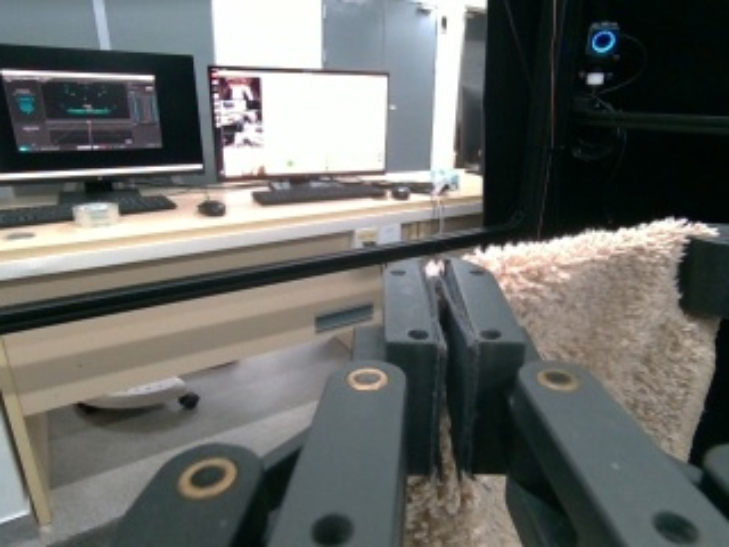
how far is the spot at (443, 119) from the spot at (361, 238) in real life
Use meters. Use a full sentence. Measured in 3D, the distance from the spot at (361, 238) to the spot at (443, 119) is 2.062 meters.
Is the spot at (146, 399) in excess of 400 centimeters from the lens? No
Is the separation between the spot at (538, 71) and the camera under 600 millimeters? No
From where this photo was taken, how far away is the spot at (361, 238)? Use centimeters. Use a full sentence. The spot at (361, 238) lies at roughly 149.1 centimeters from the camera.
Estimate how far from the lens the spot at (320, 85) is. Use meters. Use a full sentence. The spot at (320, 85) lies at roughly 1.639 meters from the camera.
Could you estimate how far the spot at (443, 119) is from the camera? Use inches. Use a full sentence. The camera sees the spot at (443, 119) at a depth of 128.4 inches.
